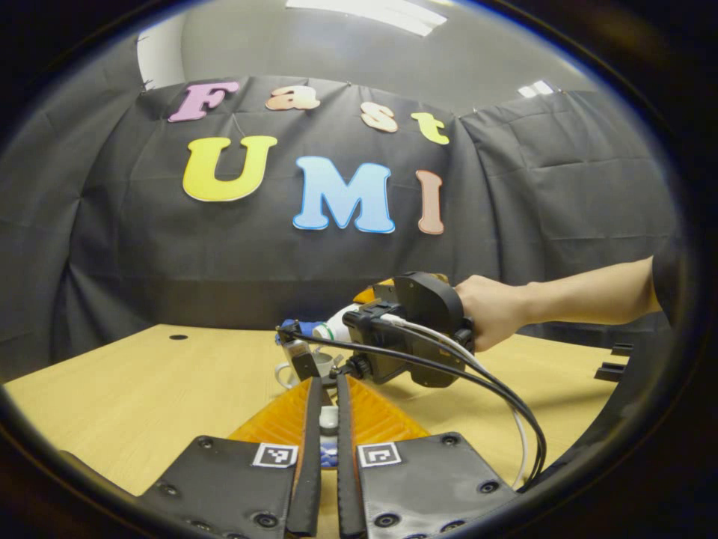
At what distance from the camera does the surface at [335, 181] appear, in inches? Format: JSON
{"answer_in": 33.4}
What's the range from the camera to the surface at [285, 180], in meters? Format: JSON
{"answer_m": 0.792}
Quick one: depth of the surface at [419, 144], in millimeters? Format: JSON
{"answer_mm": 1018}
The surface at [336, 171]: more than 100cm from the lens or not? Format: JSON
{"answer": false}
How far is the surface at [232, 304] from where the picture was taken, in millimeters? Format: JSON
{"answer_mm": 720}
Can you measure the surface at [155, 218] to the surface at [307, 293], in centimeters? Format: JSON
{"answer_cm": 66.4}
